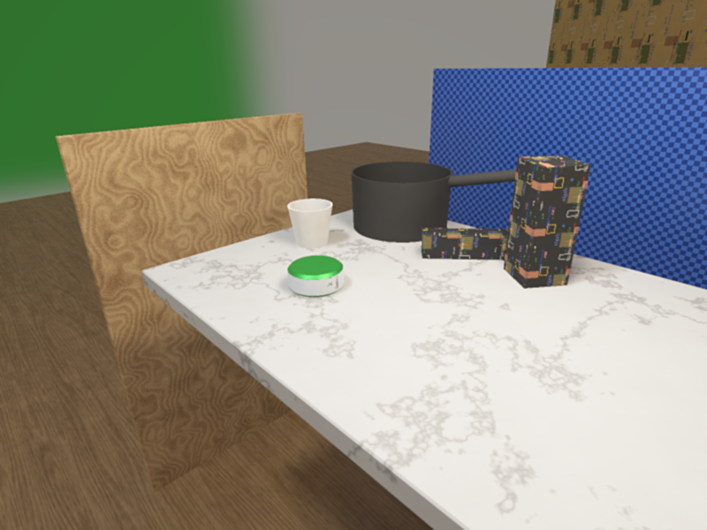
Judging from the image, how far is the box @ <464, 244> from the pot @ <407, 201>, in centimetres? Answer: 13.2cm.
From the camera's point of view, is the spot at pixel <324, 217> more than 40cm away? Answer: Yes.
Find the depth of the pot @ <407, 201>. Answer in centimetres. Answer: 82.8cm.
The box @ <464, 244> or the spot at pixel <578, 131>, farther from camera? Answer: The spot at pixel <578, 131>.
